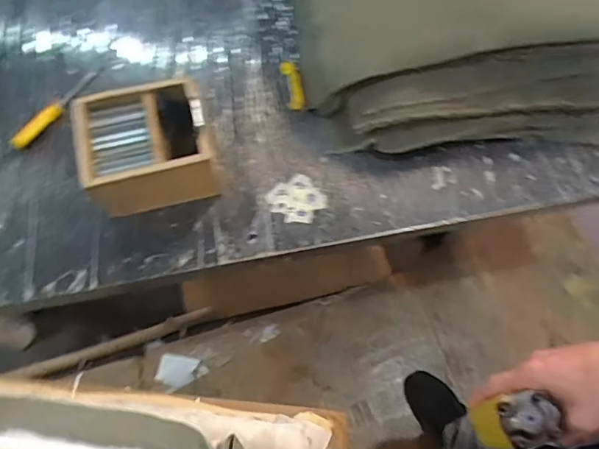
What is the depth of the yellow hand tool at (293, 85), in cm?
102.6
